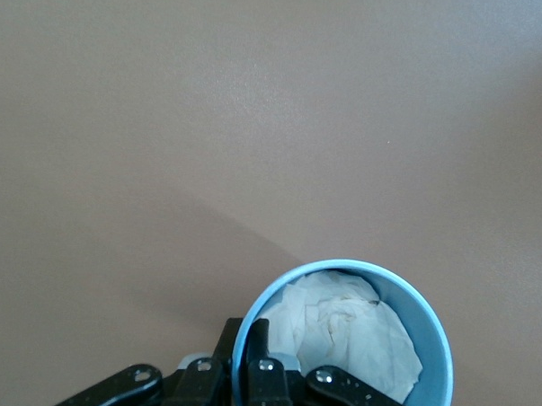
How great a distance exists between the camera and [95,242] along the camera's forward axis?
23.5 cm

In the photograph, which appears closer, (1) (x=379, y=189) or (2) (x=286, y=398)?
(2) (x=286, y=398)

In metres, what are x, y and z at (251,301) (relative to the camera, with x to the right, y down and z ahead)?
(-0.013, 0.067, 0.234)

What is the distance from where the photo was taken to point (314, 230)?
234 mm

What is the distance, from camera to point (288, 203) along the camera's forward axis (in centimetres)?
23.4

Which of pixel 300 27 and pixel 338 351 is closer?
pixel 338 351

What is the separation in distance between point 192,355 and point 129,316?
51mm

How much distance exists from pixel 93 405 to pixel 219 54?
210 mm

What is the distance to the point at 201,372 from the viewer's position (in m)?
0.114

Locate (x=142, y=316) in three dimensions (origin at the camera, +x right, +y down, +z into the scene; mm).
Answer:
(-88, 78, 235)

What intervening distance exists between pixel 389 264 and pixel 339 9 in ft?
0.571

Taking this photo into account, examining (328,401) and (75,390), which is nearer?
(328,401)

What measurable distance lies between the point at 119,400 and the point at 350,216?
0.570 feet

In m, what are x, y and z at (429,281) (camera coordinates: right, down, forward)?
(0.106, 0.053, 0.234)

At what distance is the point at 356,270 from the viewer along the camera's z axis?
0.162m

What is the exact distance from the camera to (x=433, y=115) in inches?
9.17

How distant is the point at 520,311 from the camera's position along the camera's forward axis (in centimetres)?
23.3

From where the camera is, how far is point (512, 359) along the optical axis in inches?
9.20

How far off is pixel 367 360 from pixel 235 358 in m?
0.054

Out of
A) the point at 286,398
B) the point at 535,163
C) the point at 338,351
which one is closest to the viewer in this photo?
the point at 286,398

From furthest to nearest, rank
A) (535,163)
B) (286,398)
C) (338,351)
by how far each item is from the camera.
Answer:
(535,163) > (338,351) > (286,398)

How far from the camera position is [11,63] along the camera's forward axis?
0.235 m

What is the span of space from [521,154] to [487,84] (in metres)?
0.052
